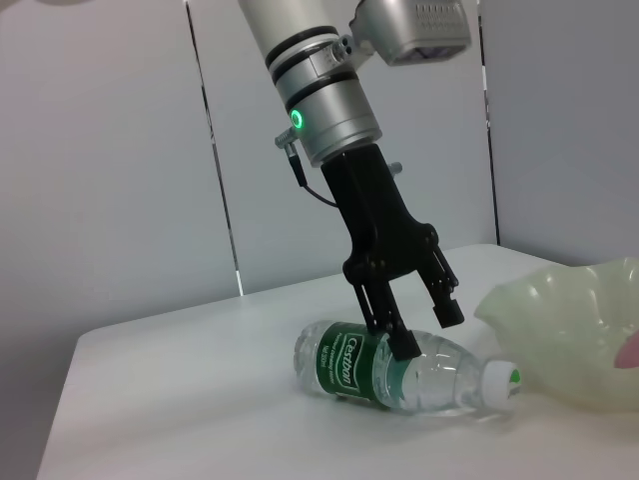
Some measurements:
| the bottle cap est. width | 2.6 centimeters |
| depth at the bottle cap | 41.2 centimeters |
